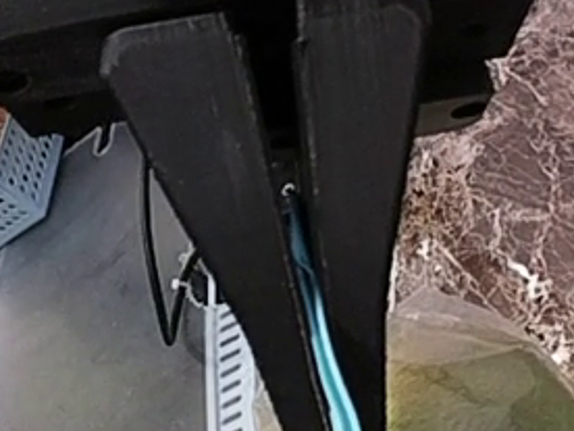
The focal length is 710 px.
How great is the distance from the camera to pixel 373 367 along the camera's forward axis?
9.9cm

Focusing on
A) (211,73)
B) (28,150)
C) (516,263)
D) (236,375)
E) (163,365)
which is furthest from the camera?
(28,150)

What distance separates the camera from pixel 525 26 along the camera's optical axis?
42.2 cm

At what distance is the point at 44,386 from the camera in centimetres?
57.0

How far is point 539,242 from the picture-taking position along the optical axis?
33.8 cm

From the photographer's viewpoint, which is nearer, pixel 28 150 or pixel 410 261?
pixel 410 261

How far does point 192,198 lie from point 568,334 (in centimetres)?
25.5

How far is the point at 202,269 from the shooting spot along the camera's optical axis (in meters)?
0.509

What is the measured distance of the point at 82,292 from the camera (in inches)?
23.94

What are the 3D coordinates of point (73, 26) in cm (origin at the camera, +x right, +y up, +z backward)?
(-3.1, 2.7, -9.8)

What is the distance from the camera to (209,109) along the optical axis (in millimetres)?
96

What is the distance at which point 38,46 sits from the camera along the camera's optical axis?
0.100 meters

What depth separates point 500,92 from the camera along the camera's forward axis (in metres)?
0.411

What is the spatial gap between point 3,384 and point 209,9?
0.612m

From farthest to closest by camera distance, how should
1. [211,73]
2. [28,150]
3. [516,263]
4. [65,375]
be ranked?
[28,150] > [65,375] > [516,263] > [211,73]

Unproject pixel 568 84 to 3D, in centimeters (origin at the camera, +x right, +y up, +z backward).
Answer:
(15.9, 7.2, -37.6)

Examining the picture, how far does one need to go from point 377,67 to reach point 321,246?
0.085 feet

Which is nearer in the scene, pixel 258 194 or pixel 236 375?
pixel 258 194

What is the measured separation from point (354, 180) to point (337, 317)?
0.063 ft

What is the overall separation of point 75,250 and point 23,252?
0.398ft

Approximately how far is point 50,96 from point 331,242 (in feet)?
0.177

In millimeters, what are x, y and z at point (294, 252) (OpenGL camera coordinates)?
(1, -5, -103)

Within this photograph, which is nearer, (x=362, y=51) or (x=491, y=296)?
(x=362, y=51)
